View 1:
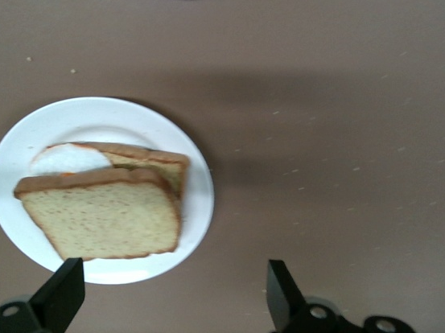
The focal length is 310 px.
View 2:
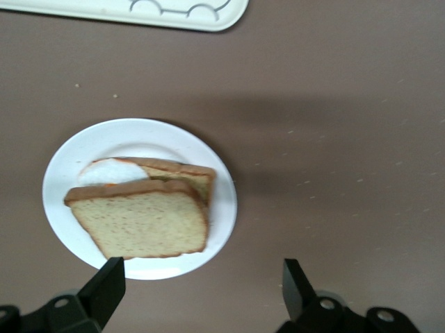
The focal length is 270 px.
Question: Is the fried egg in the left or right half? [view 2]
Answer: left

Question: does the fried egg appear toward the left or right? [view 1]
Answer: left

